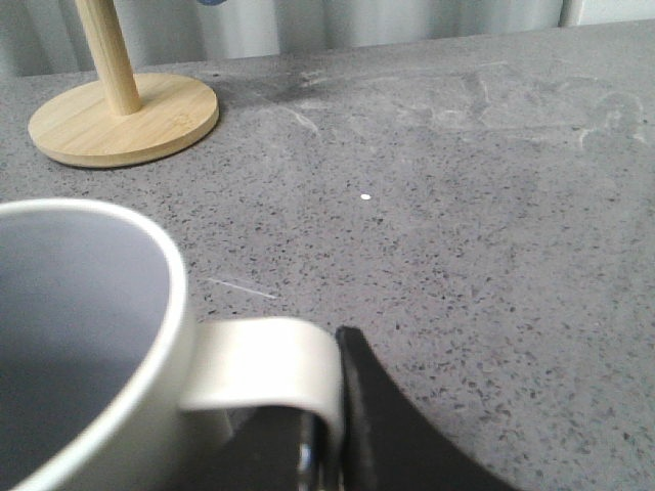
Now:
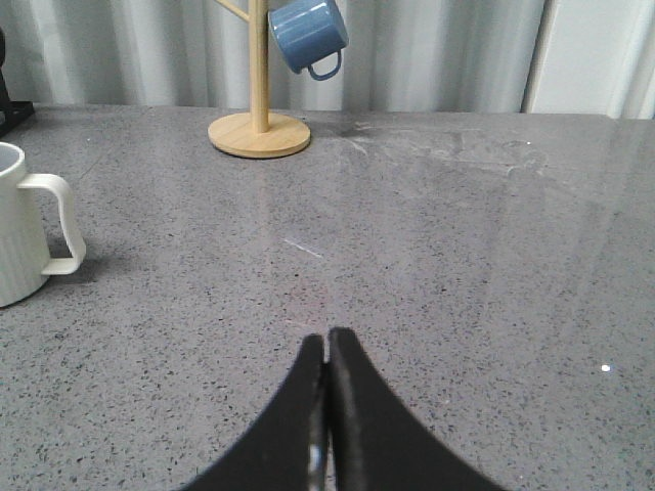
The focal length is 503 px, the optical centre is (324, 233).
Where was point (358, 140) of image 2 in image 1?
[305, 107]
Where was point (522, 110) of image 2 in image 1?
[562, 24]
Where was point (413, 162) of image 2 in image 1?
[404, 141]
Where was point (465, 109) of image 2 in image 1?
[473, 32]
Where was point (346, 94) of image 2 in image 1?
[285, 25]
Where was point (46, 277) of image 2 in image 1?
out of view
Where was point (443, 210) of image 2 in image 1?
[480, 256]
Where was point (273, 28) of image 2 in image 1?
out of view
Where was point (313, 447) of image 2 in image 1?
on the gripper
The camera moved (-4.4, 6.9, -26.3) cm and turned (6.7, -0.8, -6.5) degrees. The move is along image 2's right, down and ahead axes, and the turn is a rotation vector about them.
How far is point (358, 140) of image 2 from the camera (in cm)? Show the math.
Match in image 1: (305, 107)
Lens distortion: small
Without the rotation = (305, 107) rotated by (-6.7, 0.8, 6.5) degrees = (323, 167)
Shift in x = 323 - 358 = -35 px
Pixels from centre = 323 - 324 = -1 px
Depth = (focal length · move right - pixels from centre · move ahead) / shift = (503 · (-4.4) - (-1) · (-26.3)) / (-35) = (-2213.2 - 26.3) / (-35) = -2239.5 / (-35) = 64.0 cm
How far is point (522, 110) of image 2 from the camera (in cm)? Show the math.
Match in image 1: (562, 24)
Lens distortion: small
Without the rotation = (562, 24) rotated by (-6.7, 0.8, 6.5) degrees = (580, 116)
Shift in x = 580 - 522 = 58 px
Pixels from centre = 580 - 324 = 256 px
Depth = (focal length · move right - pixels from centre · move ahead) / shift = (503 · (-4.4) - 256 · (-26.3)) / 58 = (-2213.2 - (-6732.8)) / 58 = 4519.6 / 58 = 77.9 cm
